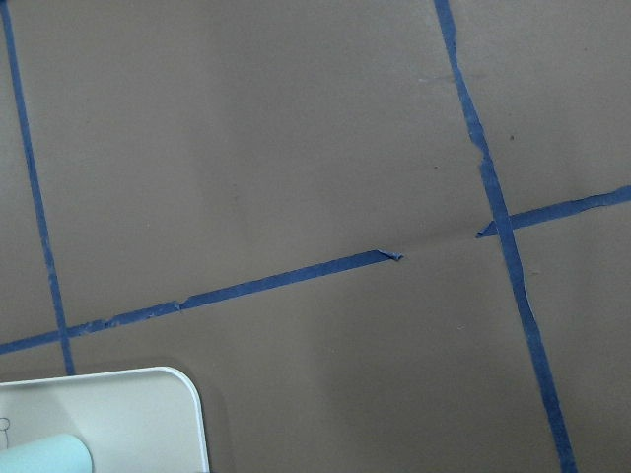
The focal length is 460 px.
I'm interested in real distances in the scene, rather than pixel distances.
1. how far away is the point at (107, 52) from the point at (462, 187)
0.339 metres.
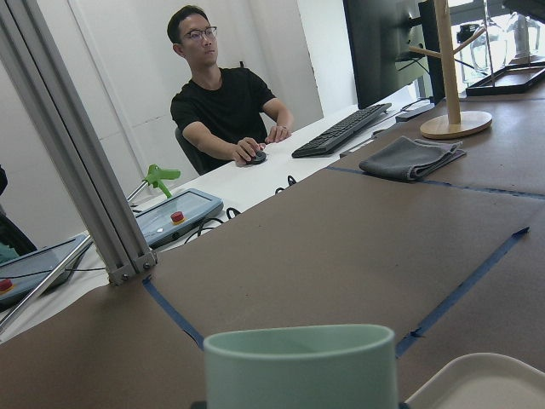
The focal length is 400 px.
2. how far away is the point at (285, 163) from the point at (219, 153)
0.374 metres.
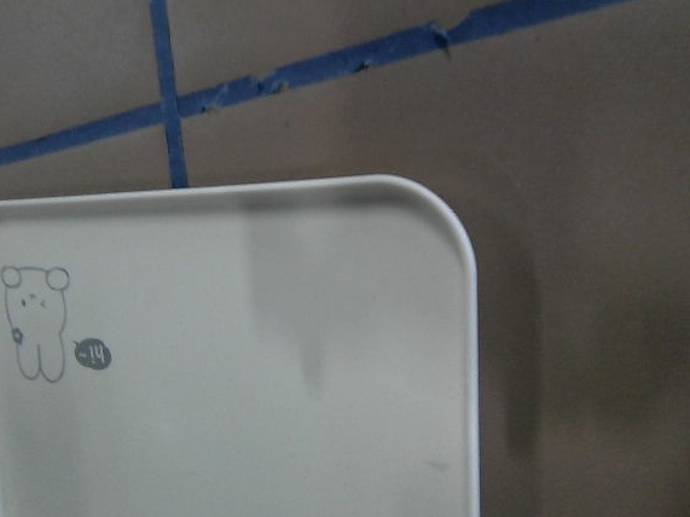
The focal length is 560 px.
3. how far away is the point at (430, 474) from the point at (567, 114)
0.134 metres.
